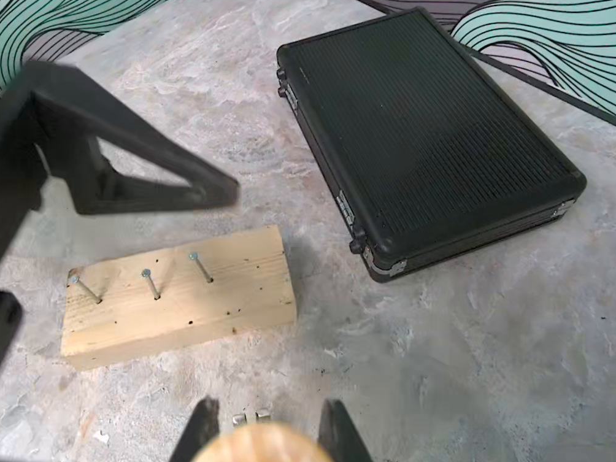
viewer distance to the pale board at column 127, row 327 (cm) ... 36
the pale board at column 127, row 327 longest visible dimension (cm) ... 20
